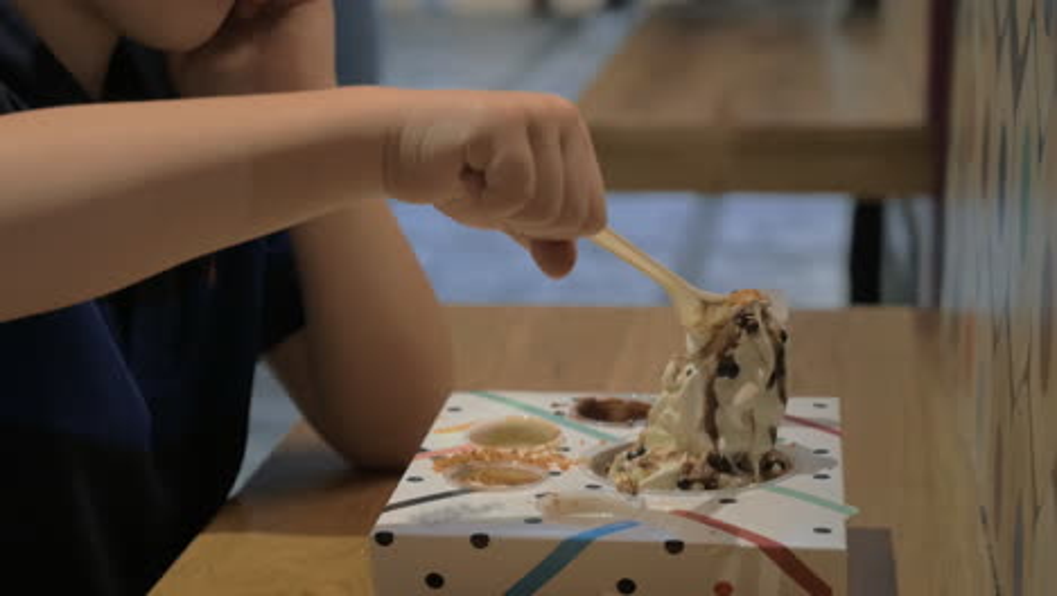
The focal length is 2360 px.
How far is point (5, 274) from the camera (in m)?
0.845
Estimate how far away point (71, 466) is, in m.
1.025
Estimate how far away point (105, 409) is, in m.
1.029
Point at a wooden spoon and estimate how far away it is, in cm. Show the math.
Position in the image: (662, 278)
Endpoints: (599, 233), (701, 308)
Size in pixels = sqrt((701 - 599)^2 + (308 - 233)^2) = 127 px
Actual size: about 5.0 cm
Depth = focal length * actual size / size in pixels = 2360 * 5.0 / 127 = 92.9 cm
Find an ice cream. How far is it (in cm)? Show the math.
Position in the image: (717, 405)
Endpoints: (667, 488), (773, 301)
Size in pixels = sqrt((773 - 667)^2 + (488 - 301)^2) = 215 px
Actual size: about 8.4 cm
Depth = focal length * actual size / size in pixels = 2360 * 8.4 / 215 = 92.2 cm
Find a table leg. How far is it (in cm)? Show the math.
Position in the image: (866, 251)
Endpoints: (863, 303), (870, 197)
Size in pixels = sqrt((870 - 863)^2 + (303 - 197)^2) = 106 px
Actual size: about 9.8 cm
Depth = focal length * actual size / size in pixels = 2360 * 9.8 / 106 = 218.2 cm
